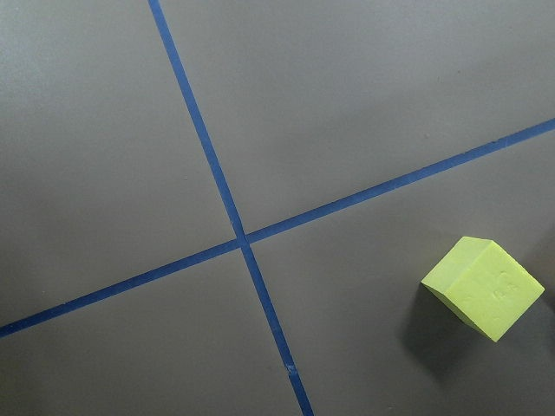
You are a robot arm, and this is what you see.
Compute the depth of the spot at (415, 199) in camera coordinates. Its depth is about 399 mm.
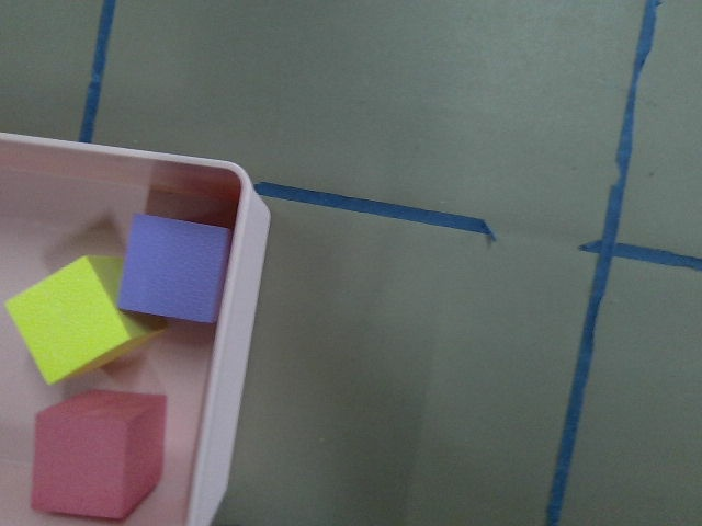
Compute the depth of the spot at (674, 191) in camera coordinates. Its depth is about 363 mm.
